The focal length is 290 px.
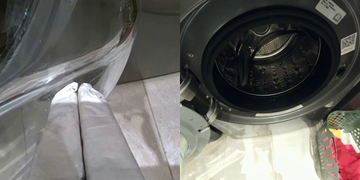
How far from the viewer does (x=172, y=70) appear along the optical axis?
32.41 inches

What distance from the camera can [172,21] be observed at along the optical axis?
1.925 ft

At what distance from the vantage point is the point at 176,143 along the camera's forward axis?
2.568 feet

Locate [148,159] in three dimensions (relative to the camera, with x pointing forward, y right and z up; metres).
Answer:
(0.758, 0.146, -0.177)

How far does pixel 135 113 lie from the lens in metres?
0.801

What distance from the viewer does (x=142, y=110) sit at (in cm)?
80.7

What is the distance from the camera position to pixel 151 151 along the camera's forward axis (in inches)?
30.20

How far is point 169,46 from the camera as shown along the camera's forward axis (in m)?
0.683

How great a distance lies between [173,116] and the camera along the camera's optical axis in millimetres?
812

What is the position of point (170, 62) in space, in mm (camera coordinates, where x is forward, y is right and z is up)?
(766, 195, 67)

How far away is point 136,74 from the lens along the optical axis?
77.7cm
